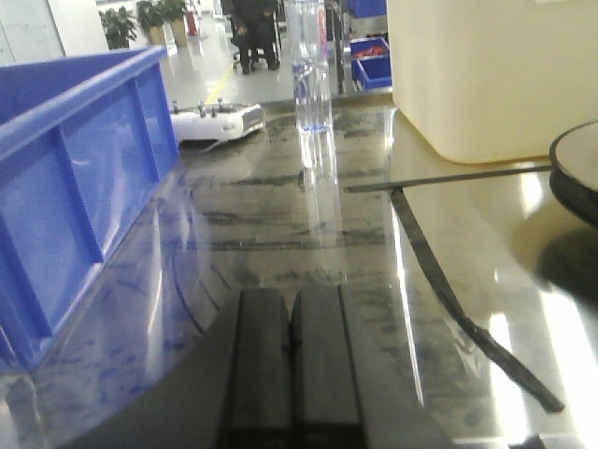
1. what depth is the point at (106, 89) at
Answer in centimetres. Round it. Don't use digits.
Forty-five centimetres.
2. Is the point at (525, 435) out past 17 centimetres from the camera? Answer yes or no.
Yes.
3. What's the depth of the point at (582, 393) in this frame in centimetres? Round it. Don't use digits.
Twenty-seven centimetres.
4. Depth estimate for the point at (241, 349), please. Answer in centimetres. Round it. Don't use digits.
Nine centimetres.
